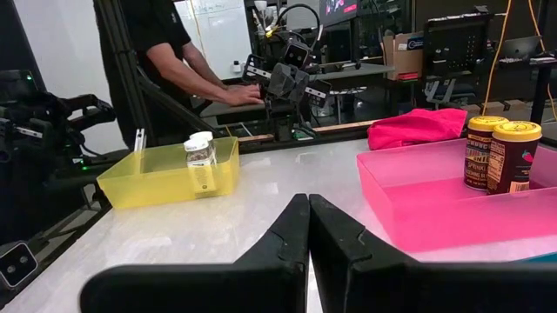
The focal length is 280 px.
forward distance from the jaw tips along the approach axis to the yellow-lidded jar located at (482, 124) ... 11.9 in
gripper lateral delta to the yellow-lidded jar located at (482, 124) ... Right: 10.9 in
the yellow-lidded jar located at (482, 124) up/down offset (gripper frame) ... Down: 1.7 in
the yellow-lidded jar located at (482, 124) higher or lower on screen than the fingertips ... Higher
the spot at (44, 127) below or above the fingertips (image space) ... Above
